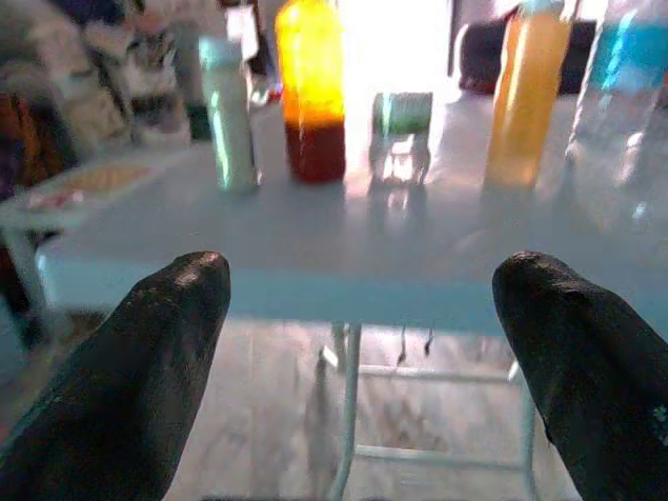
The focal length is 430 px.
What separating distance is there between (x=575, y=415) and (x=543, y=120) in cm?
37.4

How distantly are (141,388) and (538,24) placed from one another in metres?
0.396

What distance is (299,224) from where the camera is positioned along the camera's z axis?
350 mm

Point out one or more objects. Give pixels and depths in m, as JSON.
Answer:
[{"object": "slim pale green bottle", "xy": [226, 116], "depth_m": 0.377}, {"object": "tall juice bottle", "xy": [310, 88], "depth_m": 0.375}]

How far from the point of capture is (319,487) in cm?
89.7

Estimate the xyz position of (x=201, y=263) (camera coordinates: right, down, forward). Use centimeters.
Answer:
(-2.8, 0.3, 9.1)

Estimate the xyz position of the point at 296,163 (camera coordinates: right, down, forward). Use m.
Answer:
(-0.037, -0.084, 0.418)

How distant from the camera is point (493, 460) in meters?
0.914

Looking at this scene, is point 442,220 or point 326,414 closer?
point 442,220

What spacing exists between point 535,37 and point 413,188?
6.24 inches

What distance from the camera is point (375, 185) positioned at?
0.422 meters

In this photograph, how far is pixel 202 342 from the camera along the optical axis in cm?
8.2

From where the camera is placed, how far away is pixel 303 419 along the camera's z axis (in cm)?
104.8

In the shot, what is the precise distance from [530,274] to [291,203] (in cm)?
31.3

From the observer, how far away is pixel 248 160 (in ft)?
1.335

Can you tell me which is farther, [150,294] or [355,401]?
[355,401]

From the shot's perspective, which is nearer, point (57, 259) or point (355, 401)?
point (57, 259)

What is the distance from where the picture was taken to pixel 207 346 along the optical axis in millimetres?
87
